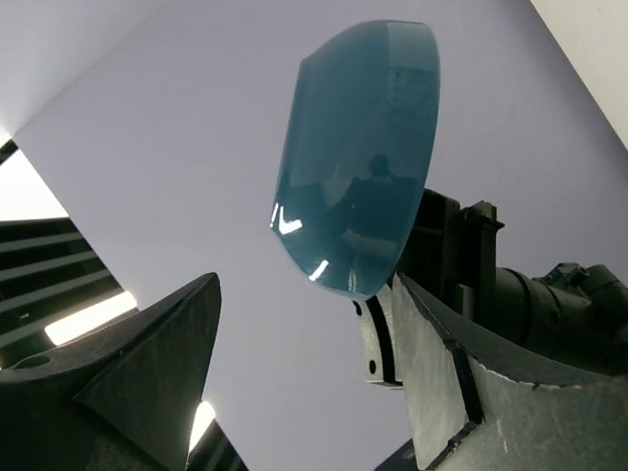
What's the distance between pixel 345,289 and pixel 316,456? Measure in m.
0.782 metres
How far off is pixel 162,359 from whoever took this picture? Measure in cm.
Maybe 9.7 centimetres.
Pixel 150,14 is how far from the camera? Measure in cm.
75.4 centimetres from the camera.
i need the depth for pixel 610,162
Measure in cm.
It's 70.9 centimetres away.
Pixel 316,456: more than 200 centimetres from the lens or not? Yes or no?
No
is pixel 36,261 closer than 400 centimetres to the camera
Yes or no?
Yes
